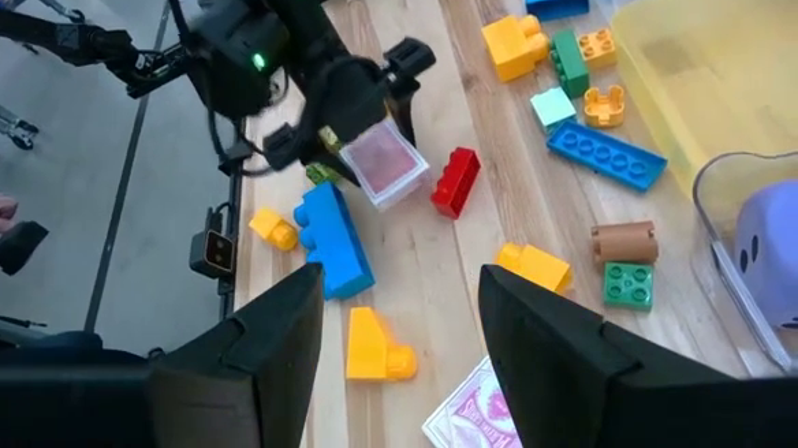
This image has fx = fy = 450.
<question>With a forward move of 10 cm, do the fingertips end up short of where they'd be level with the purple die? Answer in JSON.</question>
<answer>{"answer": true}</answer>
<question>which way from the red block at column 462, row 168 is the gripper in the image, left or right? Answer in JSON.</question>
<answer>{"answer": "left"}</answer>
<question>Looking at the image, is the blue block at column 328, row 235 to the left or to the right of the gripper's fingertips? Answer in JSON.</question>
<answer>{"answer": "left"}</answer>
